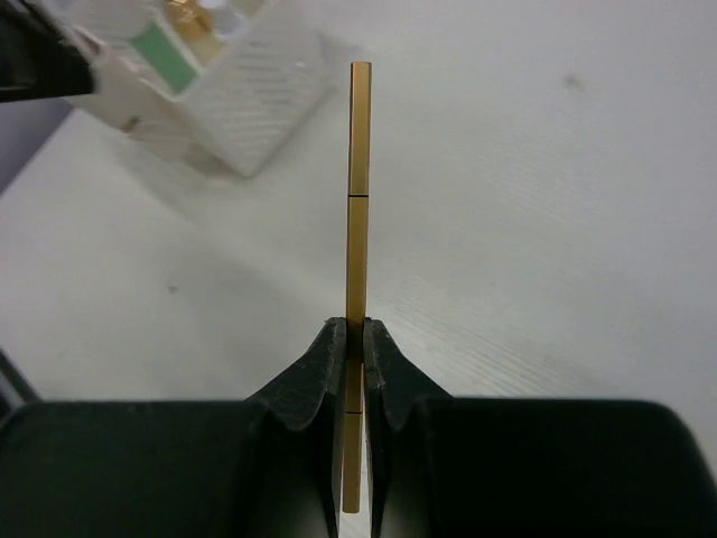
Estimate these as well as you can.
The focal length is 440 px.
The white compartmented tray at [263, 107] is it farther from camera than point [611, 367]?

yep

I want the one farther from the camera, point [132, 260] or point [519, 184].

point [132, 260]

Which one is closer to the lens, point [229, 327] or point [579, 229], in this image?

point [579, 229]

